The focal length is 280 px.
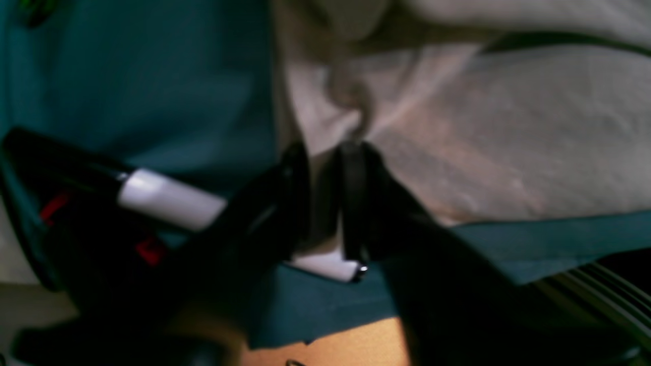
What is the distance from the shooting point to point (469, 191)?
0.445 feet

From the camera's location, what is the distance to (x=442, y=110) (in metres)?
0.124

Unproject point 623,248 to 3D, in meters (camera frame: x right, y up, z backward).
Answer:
(0.170, -0.037, -0.158)

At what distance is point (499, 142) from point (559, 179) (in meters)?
0.041

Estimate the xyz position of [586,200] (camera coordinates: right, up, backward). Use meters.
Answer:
(0.135, -0.008, -0.145)

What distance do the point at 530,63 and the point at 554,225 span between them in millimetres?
86

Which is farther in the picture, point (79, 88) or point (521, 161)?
point (521, 161)

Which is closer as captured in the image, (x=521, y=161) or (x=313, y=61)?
(x=313, y=61)

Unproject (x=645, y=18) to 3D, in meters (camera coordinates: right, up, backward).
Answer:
(0.137, 0.073, -0.116)

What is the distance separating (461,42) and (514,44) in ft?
0.089

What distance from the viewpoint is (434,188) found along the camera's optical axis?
0.133 meters

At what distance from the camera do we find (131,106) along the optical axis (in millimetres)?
108

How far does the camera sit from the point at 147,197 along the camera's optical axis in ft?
0.341

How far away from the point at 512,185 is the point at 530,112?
3.6 centimetres

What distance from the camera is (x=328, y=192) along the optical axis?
0.336 feet

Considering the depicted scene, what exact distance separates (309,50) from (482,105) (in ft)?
0.267

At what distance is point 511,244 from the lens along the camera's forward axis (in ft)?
0.482

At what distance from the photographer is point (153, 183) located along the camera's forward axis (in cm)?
10.6

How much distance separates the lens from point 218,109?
11.3cm

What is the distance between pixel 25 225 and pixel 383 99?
0.157 meters

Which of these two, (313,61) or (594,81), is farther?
(594,81)
